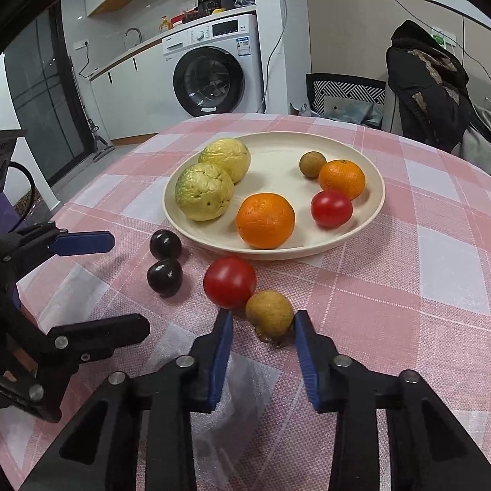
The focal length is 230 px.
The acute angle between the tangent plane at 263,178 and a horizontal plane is 2 deg.
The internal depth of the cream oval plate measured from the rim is 2.4 cm.
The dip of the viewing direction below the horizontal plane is 46 deg.
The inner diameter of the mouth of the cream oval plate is 18.5 cm.
